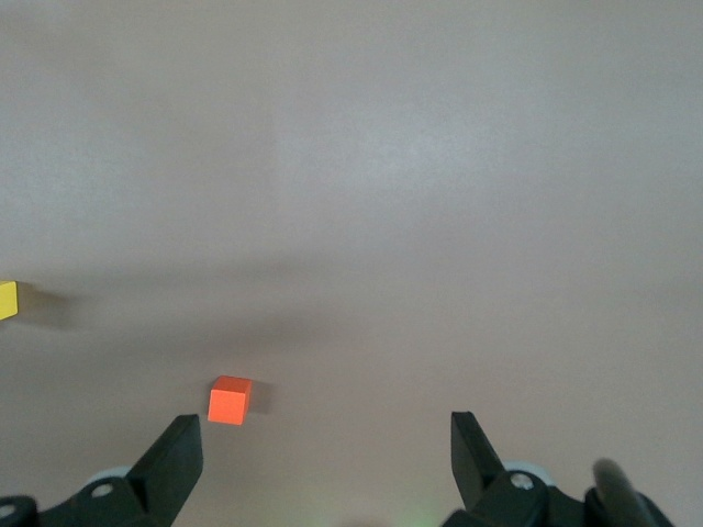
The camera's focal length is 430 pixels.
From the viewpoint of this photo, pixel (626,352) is 66.9 centimeters away.
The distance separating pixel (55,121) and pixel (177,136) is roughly 16.8 centimeters.
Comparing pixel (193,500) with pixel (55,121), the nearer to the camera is pixel (55,121).
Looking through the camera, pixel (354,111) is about 59.8 centimeters away.
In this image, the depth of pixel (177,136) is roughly 59.5 centimeters.
